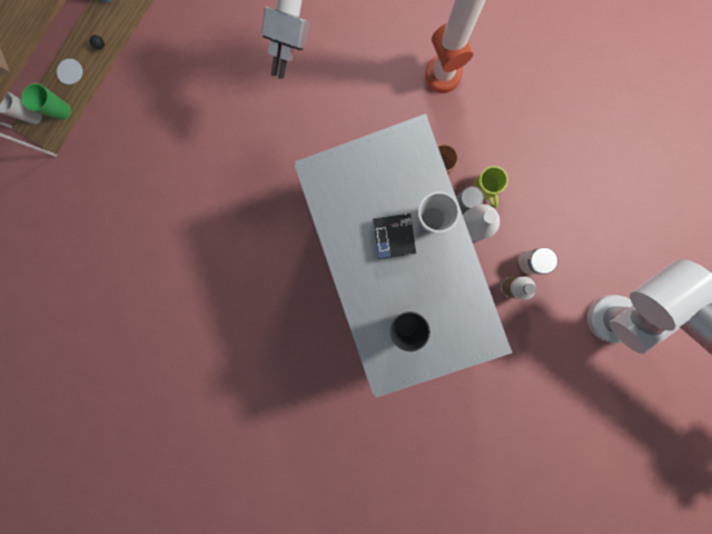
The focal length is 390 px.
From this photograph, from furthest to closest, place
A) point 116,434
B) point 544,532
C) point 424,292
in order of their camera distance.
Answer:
point 116,434, point 544,532, point 424,292

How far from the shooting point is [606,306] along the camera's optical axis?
115.5cm

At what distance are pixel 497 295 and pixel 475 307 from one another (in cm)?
44.1

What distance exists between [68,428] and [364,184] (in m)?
1.274

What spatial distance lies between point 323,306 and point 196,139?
68.7 cm

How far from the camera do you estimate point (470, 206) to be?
1.101 metres

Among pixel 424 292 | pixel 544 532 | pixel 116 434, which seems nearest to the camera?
pixel 424 292

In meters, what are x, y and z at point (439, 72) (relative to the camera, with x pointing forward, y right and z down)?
(1.166, 0.250, -0.579)

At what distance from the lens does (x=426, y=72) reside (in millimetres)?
1209

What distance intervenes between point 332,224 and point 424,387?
0.657 m

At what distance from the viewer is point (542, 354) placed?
1197 mm

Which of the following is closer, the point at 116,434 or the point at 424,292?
the point at 424,292

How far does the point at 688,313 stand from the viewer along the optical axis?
2.620 feet

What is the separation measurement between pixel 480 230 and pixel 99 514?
1475mm

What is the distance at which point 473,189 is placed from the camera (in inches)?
43.39

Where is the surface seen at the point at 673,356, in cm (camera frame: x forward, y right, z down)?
(117.3, 95.2, 26.8)

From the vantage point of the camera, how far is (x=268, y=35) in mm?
849

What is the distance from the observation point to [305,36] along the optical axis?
0.858 meters

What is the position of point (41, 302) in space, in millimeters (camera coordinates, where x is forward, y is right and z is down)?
(1299, -1044, 116)

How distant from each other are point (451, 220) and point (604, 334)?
28.82 inches

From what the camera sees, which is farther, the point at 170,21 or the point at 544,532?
the point at 170,21

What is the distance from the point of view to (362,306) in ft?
2.711
